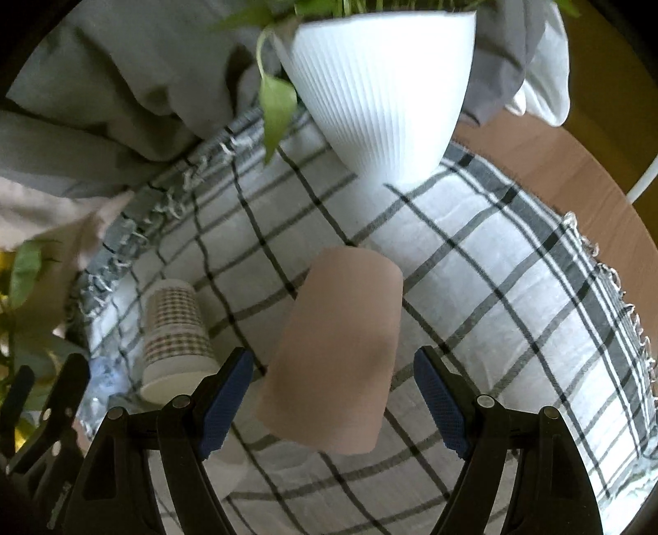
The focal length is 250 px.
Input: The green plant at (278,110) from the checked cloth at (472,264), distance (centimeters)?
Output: Roughly 16.8 centimeters.
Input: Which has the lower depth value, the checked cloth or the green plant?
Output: The green plant.
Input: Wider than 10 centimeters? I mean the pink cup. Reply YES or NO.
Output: NO.
